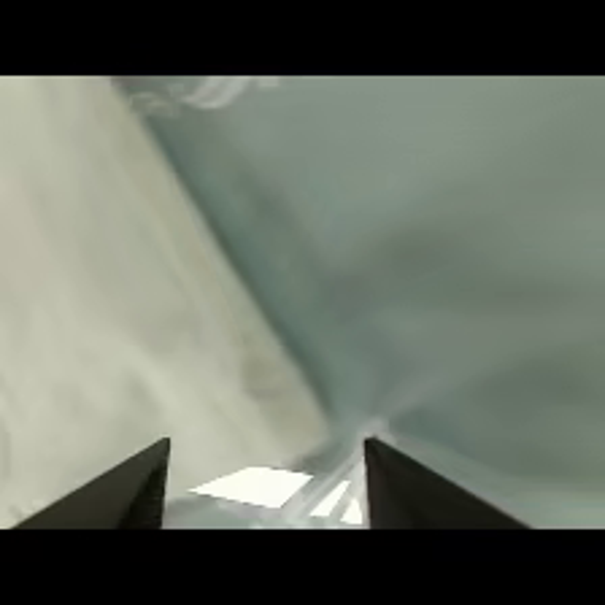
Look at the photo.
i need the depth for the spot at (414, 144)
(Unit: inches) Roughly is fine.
About 6 in
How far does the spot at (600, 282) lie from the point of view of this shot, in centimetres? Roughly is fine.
About 13 cm
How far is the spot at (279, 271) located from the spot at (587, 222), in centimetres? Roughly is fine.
About 8 cm
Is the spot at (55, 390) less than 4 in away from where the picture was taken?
No
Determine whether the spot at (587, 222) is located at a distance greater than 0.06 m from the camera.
Yes
